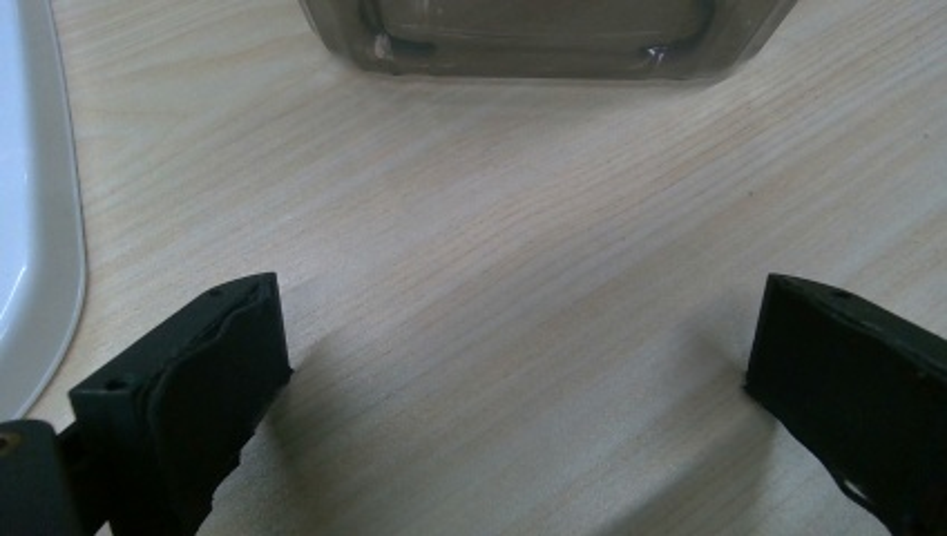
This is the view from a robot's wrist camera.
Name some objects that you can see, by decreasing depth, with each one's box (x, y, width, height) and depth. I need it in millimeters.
gray plastic container: [302, 0, 493, 78]; 140 mm
white plastic tray: [0, 0, 85, 420]; 110 mm

